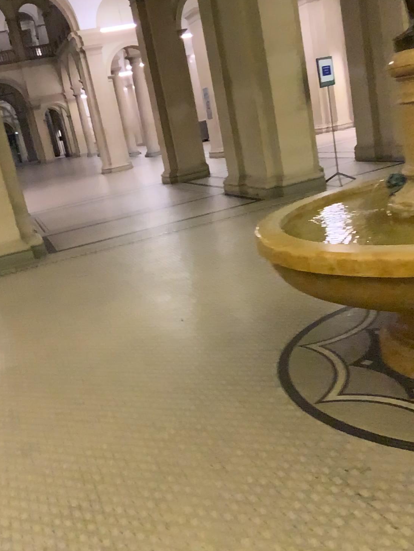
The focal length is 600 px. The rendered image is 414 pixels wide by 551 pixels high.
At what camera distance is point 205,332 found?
401 centimetres

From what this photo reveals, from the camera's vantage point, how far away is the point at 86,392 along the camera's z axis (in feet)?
11.3

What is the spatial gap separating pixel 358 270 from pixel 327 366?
3.32ft

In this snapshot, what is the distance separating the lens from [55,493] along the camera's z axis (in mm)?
2501

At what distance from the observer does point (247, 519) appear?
2136mm

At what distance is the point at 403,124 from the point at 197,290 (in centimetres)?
246

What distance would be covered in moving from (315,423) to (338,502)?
0.56 m

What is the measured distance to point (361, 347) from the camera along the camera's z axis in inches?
131

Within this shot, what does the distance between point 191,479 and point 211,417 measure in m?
0.50

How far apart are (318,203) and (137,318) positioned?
1709 millimetres

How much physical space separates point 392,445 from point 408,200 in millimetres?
1129

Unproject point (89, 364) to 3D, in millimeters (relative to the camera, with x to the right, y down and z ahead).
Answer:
(-757, 571, 3857)

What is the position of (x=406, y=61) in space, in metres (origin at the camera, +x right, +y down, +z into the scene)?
(0.87, -0.94, 2.63)

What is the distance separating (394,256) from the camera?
216 cm

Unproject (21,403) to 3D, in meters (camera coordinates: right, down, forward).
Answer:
(-1.07, 0.74, 3.46)

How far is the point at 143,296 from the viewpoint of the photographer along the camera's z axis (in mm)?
4988

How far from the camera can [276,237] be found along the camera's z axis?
2786mm

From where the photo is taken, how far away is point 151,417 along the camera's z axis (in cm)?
301
